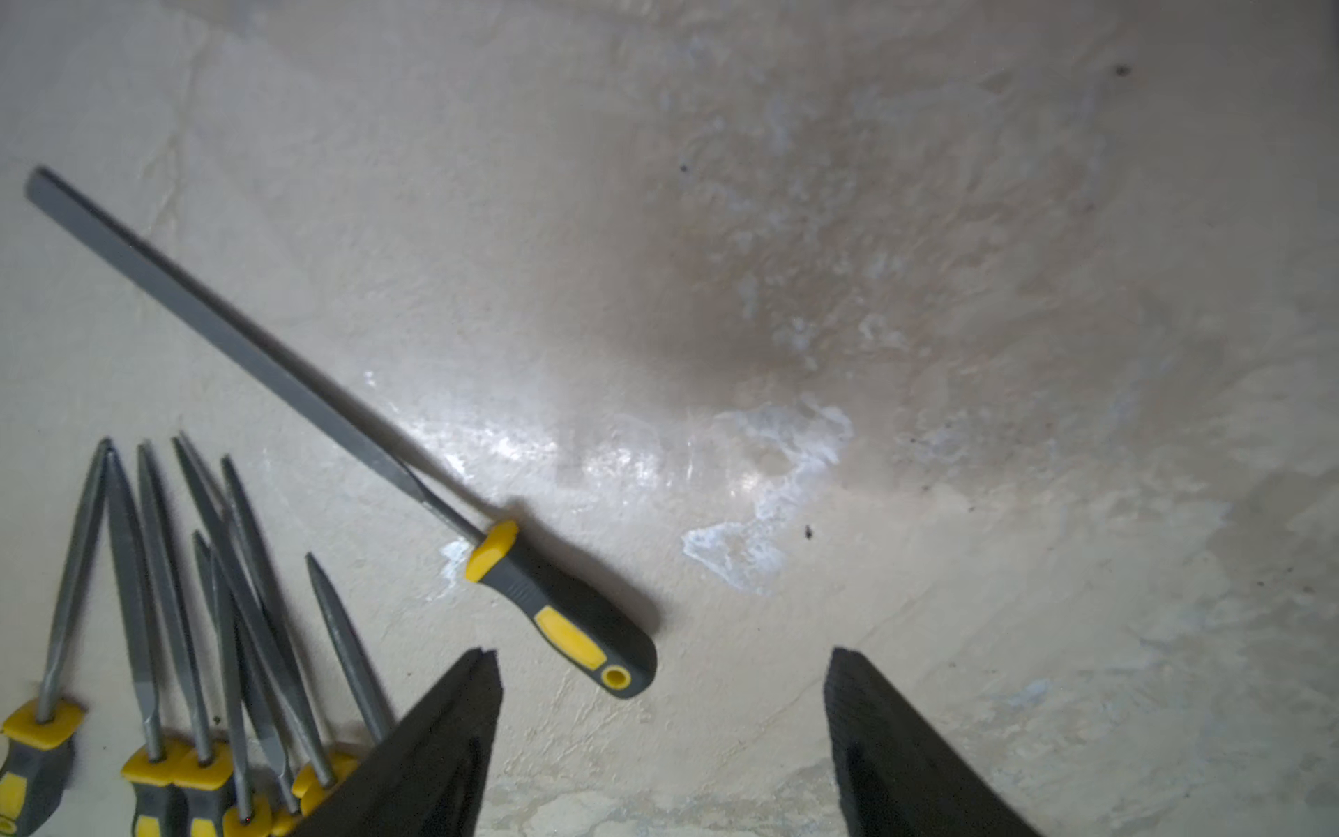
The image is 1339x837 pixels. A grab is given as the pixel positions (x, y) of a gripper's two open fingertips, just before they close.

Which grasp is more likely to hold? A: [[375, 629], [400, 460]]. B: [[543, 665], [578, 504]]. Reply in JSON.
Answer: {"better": "B", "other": "slips"}

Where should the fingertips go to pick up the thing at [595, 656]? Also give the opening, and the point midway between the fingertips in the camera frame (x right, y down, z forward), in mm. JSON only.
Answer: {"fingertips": [[502, 612], [583, 538]], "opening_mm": 36, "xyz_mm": [-35, 43, 135]}

